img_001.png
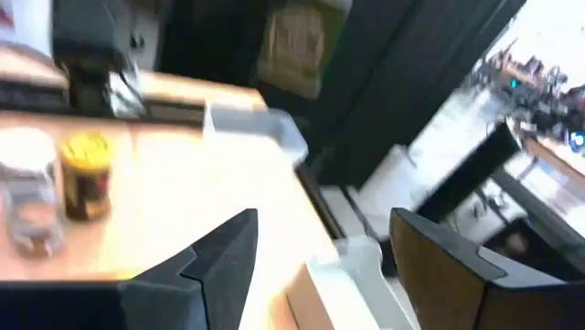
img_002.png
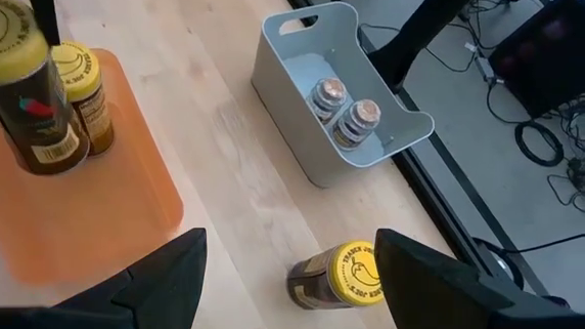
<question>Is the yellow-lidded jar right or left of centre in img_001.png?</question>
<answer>Left</answer>
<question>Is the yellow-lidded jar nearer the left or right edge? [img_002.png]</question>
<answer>Left</answer>
